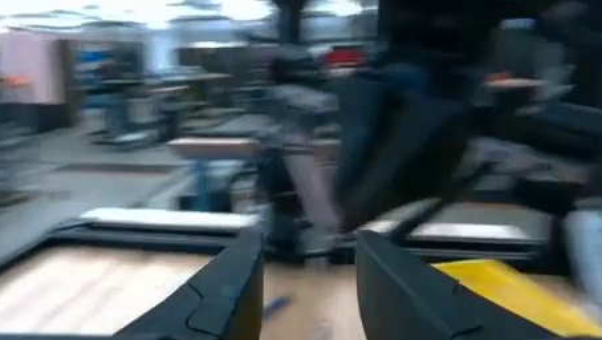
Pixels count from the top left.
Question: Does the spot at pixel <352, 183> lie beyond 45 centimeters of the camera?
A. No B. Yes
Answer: A. No

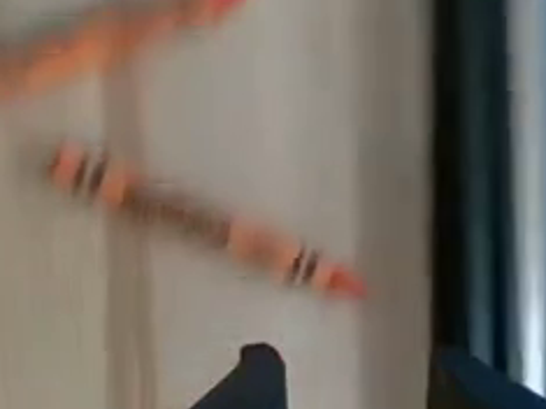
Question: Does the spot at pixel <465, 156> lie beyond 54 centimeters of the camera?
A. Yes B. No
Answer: B. No

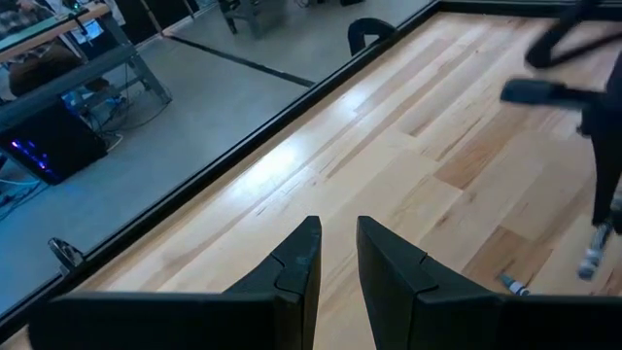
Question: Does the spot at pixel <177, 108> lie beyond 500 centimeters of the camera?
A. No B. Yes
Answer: A. No

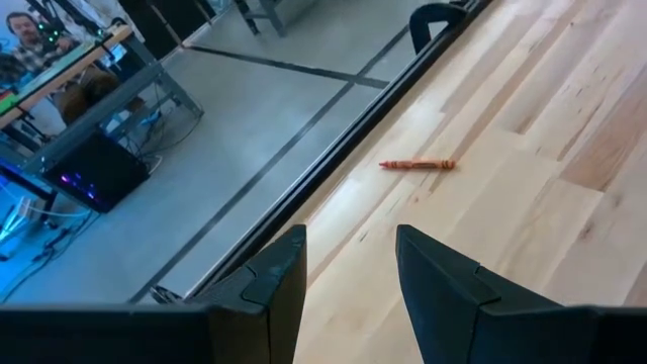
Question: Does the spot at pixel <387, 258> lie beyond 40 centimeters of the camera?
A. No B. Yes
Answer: A. No

